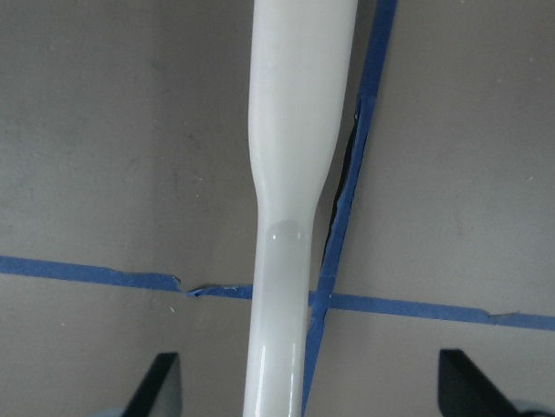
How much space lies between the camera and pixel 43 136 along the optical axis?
209 millimetres

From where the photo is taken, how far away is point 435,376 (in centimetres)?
27.4

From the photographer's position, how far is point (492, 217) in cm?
24.5

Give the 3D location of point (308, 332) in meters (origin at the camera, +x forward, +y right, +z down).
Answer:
(0.255, 0.019, 0.075)

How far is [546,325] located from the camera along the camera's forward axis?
0.271 meters

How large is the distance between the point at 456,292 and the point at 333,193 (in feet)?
0.336

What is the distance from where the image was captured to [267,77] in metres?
0.161

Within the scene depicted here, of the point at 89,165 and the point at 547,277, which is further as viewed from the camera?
the point at 547,277

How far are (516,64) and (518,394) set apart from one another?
21.5cm

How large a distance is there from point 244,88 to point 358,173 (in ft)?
0.247

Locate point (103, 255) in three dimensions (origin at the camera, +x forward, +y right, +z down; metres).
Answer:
(0.229, -0.094, 0.025)

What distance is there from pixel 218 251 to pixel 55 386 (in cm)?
12.8

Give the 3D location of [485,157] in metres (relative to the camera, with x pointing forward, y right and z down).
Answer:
(0.234, 0.116, -0.028)

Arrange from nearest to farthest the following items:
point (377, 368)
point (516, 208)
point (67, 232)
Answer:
point (67, 232) → point (516, 208) → point (377, 368)

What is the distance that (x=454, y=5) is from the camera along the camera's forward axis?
0.684 feet

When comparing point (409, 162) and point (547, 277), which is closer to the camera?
point (409, 162)

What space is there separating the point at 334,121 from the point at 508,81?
11.7 cm

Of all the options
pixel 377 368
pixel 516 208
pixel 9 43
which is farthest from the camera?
pixel 377 368

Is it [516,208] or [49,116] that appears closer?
[49,116]

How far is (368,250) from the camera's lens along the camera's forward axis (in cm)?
24.3

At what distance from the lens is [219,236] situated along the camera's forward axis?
23.3 cm

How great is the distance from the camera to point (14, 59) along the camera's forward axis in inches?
7.78

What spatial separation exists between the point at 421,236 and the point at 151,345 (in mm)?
169
